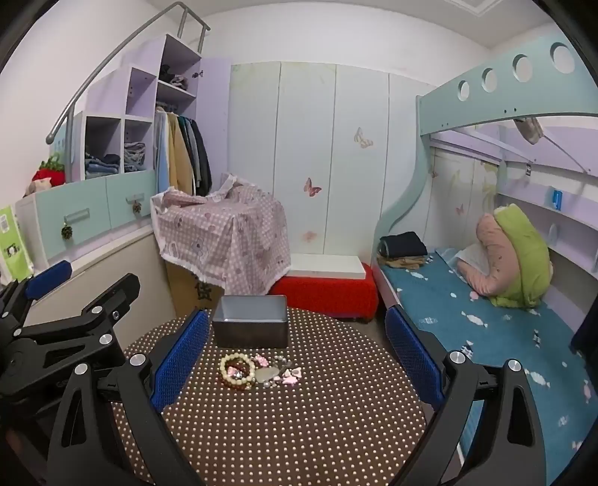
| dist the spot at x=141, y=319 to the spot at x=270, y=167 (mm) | 1278 |
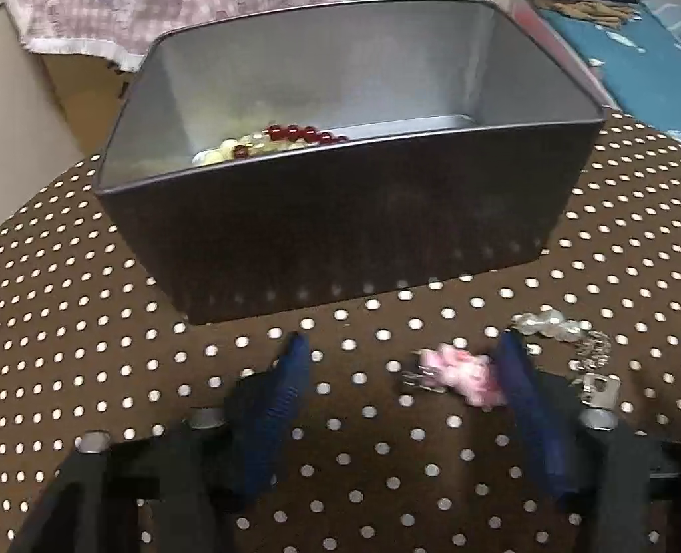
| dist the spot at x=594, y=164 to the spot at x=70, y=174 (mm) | 287 |
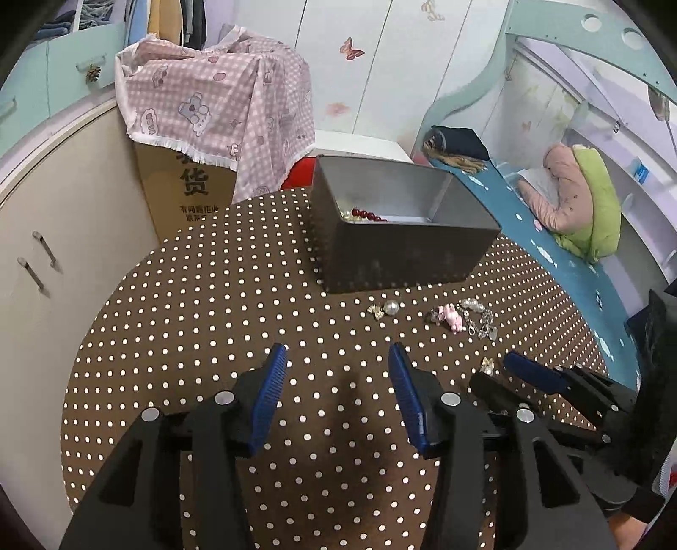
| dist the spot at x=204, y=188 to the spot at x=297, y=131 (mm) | 523 |
